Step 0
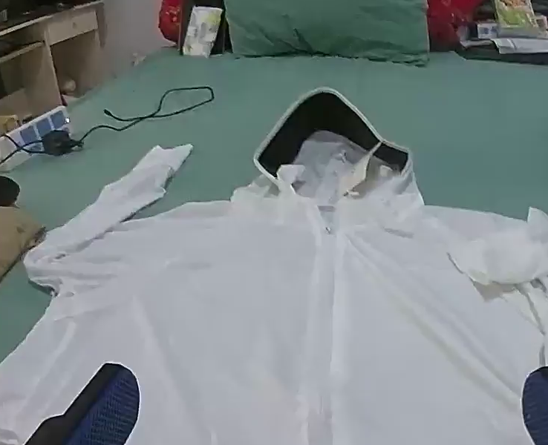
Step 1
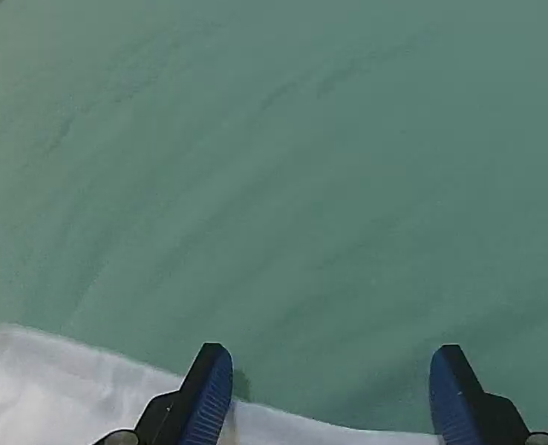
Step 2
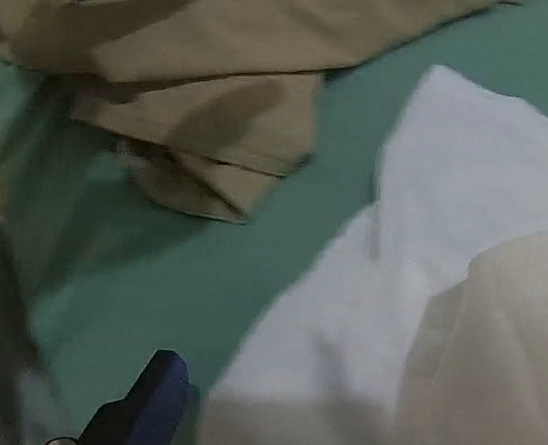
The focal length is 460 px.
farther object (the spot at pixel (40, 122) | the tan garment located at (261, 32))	The spot at pixel (40, 122).
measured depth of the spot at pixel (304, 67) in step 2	0.221 m.
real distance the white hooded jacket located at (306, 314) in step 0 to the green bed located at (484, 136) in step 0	0.525 m.
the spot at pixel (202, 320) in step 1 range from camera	0.154 m.
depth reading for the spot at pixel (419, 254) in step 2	0.162 m.
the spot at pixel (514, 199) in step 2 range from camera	0.173 m.
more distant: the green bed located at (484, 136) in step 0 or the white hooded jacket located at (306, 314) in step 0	The green bed.
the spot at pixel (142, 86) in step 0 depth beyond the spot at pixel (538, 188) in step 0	0.641 m.
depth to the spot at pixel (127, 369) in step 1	0.142 m.
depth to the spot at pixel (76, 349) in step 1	0.150 m.
